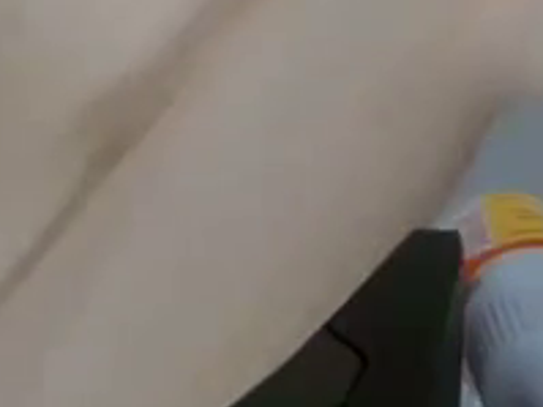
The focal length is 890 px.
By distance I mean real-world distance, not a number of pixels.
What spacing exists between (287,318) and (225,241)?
27 mm

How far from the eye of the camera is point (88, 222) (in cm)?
20.7

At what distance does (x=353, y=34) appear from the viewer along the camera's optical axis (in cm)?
22.3

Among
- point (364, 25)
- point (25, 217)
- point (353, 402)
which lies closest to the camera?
point (353, 402)

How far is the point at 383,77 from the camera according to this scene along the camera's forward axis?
0.748 ft

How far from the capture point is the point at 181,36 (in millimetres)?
207

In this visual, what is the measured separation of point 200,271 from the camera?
0.718 ft

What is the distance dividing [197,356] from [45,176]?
0.056 meters

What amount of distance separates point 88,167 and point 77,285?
0.026 m

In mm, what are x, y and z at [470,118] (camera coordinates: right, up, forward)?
(55, 23, 240)

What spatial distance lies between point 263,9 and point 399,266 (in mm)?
135

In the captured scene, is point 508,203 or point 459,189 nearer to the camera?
point 508,203

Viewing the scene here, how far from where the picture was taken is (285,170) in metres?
0.222

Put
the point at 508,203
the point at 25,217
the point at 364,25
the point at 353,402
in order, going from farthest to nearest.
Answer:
the point at 364,25, the point at 25,217, the point at 508,203, the point at 353,402

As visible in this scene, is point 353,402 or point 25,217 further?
point 25,217

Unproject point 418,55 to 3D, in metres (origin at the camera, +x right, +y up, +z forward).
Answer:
(0.039, 0.039, 0.231)

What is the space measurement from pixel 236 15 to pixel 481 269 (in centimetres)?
12.8

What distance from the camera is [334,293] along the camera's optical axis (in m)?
0.234

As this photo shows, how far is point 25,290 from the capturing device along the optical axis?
0.205 m

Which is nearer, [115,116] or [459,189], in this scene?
[115,116]

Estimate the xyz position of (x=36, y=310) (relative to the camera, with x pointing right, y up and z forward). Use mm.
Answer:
(-49, -22, 207)

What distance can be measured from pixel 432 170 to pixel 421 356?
172 millimetres

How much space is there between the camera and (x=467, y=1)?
0.233 metres
